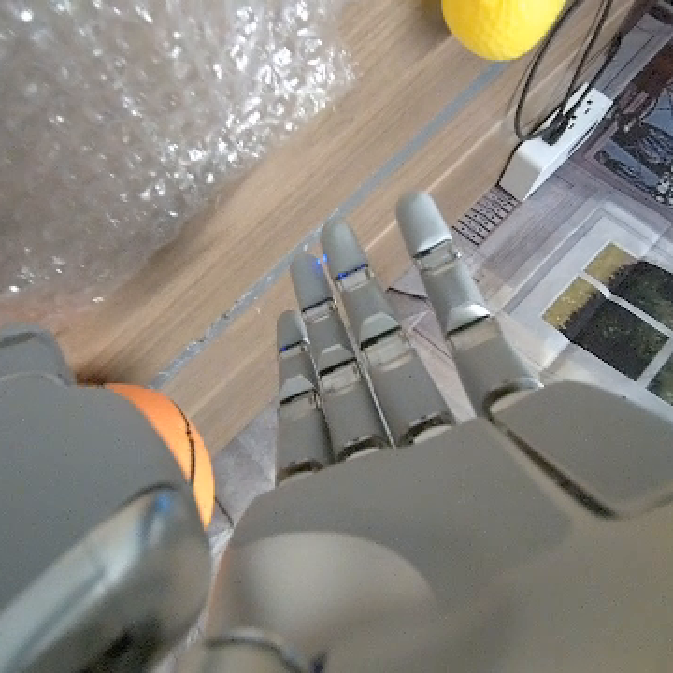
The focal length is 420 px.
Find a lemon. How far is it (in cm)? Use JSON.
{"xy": [500, 27], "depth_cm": 20.6}
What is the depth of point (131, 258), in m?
0.206
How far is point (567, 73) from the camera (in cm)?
47.9
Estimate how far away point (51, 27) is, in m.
0.121
